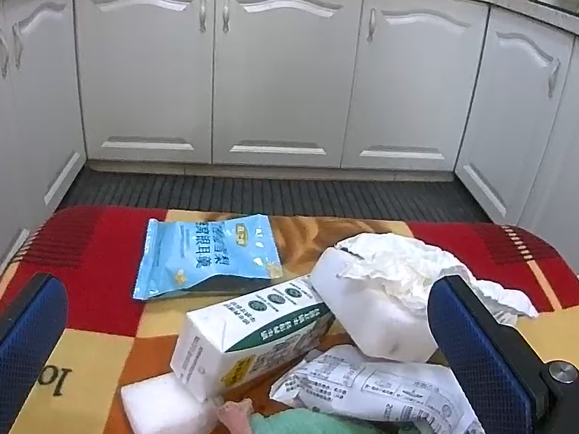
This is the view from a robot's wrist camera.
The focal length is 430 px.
Should the blue snack bag located at (236, 255) go down or up in the frame in order to reach the printed plastic wrapper located at (341, 382)?
=> down
Would getting the printed plastic wrapper located at (341, 382) to the blue snack bag located at (236, 255) involve moving it closer to the camera or farther from the camera?
=> farther
To be placed on the white foam block located at (166, 416), does the blue snack bag located at (236, 255) have to go down or up in the frame?
=> down
To get to the printed plastic wrapper located at (341, 382), must the white foam block located at (166, 416) move right or left in the picture?
=> right
The printed plastic wrapper located at (341, 382) is fixed in place; which horizontal direction should the blue snack bag located at (236, 255) be shifted to reach it?
=> right
Is the blue snack bag located at (236, 255) at a smaller or larger distance from the camera than the white foam block located at (166, 416)? Say closer or farther.
=> farther
